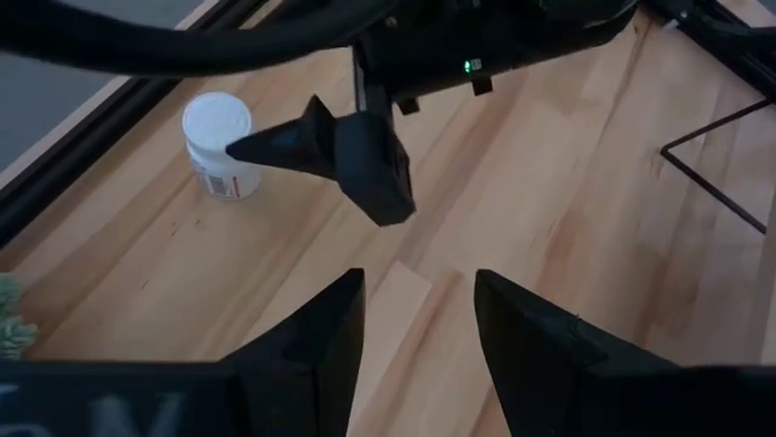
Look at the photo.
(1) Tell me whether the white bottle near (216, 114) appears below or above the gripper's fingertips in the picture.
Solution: above
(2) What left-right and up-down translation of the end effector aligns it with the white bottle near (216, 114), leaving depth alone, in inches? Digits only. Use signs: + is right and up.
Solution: (-5.1, 1.3)
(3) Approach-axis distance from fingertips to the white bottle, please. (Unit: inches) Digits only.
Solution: 7.0
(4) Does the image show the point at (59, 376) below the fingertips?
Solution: yes
